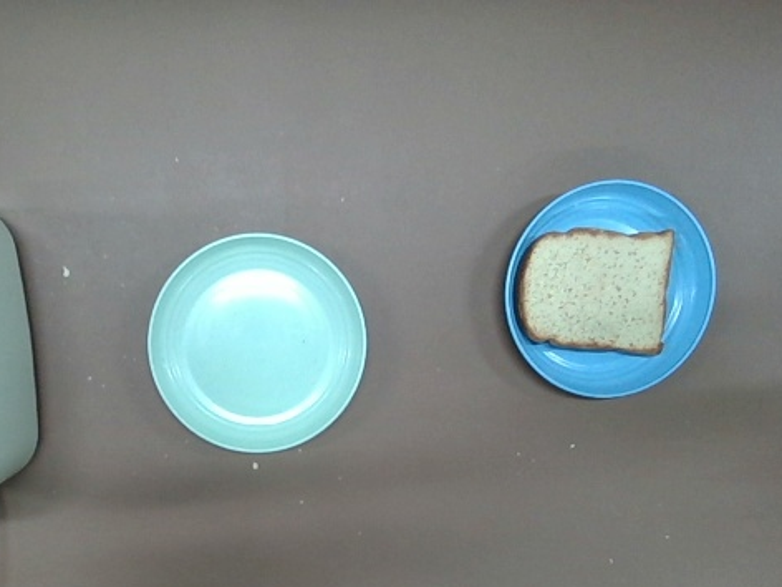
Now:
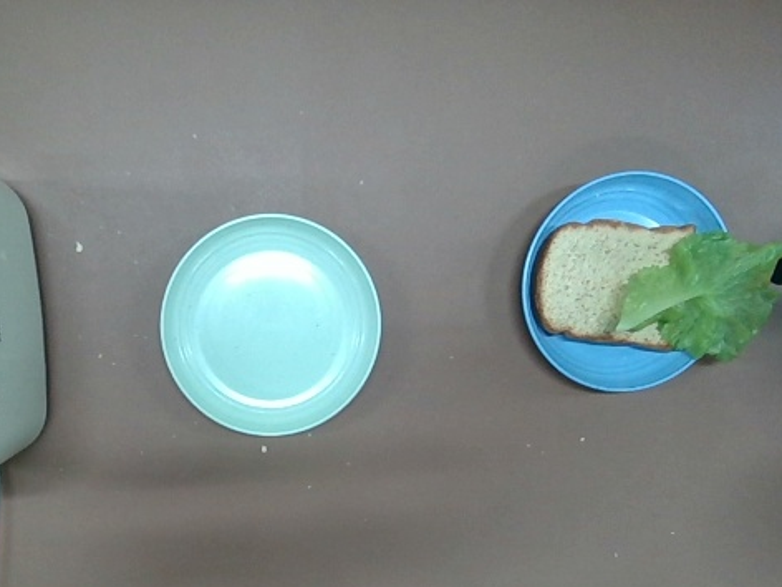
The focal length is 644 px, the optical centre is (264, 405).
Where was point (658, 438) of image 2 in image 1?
[648, 442]
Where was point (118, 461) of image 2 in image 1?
[111, 482]
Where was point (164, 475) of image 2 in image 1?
[157, 494]
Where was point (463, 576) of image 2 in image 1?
[459, 586]
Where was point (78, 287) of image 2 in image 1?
[66, 311]
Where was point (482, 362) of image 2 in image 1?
[469, 372]
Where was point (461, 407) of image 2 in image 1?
[450, 417]
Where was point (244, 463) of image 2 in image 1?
[236, 480]
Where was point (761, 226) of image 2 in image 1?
[739, 229]
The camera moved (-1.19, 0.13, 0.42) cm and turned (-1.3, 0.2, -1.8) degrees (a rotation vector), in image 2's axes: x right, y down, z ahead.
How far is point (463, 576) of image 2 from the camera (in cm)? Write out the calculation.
Match in image 1: (459, 586)
Lens distortion: small
Corrected for the turn = (459, 586) rotated by (1.3, -0.2, 1.8) degrees = (450, 576)
Shift in x = 450 − 463 = -13 px
Pixels from centre = 450 − 264 = 186 px
Depth = (focal length × move right − pixels from centre × move ahead) / shift = (644 × (-1.19) − 186 × 0.42) / (-13) = (-766.36 − 78.12) / (-13) = -844.48 / (-13) = 65.0 cm
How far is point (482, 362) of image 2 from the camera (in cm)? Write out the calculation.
Match in image 1: (469, 372)
Lens distortion: small
Corrected for the turn = (469, 372) rotated by (1.3, -0.2, 1.8) degrees = (468, 364)
Shift in x = 468 − 482 = -14 px
Pixels from centre = 468 − 264 = 204 px
Depth = (focal length × move right − pixels from centre × move ahead) / shift = (644 × (-1.19) − 204 × 0.42) / (-14) = (-766.36 − 85.68) / (-14) = -852.04 / (-14) = 60.9 cm
